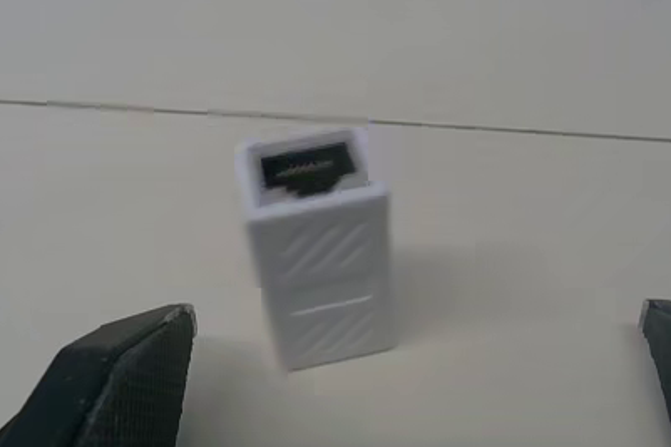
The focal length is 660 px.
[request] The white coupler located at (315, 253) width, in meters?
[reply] roughly 0.020 m
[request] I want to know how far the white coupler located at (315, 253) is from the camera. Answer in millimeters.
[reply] roughly 97 mm
